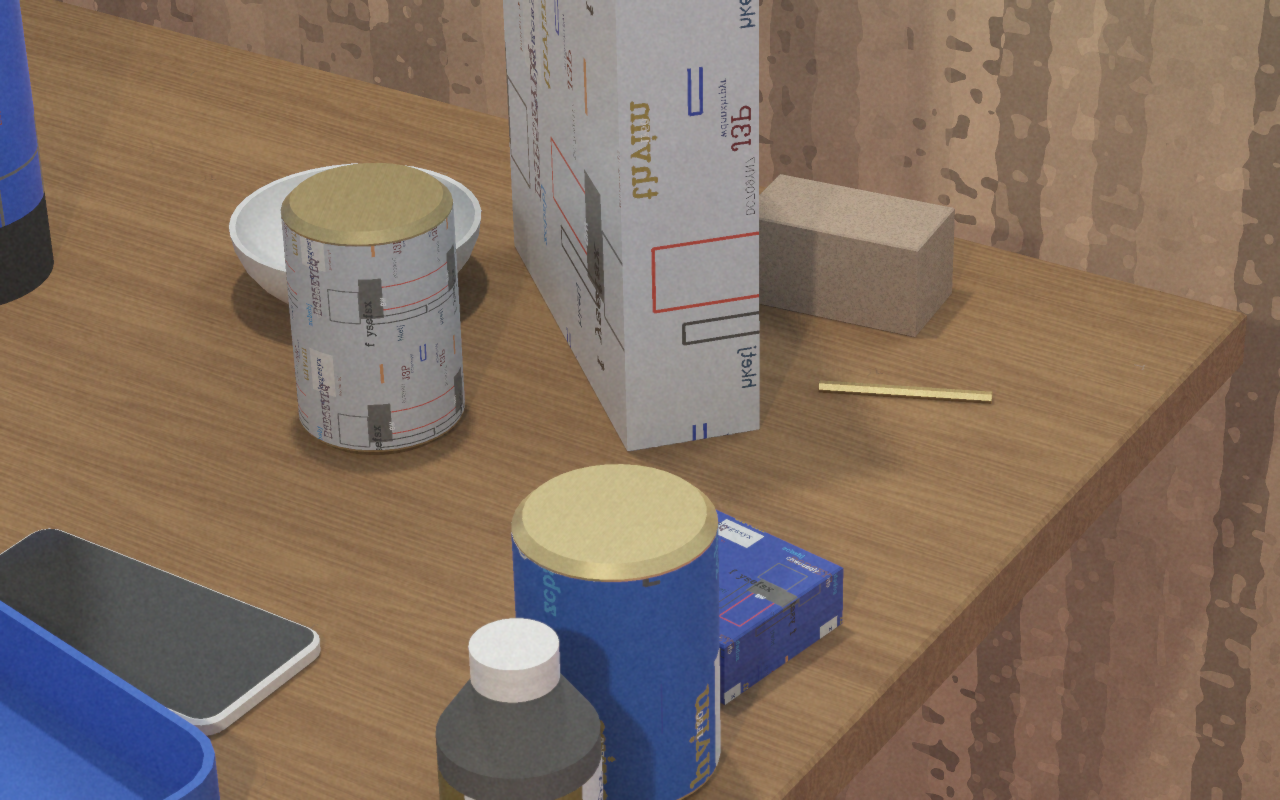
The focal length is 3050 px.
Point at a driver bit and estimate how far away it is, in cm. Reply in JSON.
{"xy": [905, 392], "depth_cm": 136.8}
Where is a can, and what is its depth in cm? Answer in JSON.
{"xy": [374, 307], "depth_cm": 129.6}
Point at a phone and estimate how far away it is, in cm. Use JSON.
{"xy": [155, 627], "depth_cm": 121.2}
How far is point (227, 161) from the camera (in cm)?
159.5
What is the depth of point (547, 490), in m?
1.102
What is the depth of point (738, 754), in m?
1.146
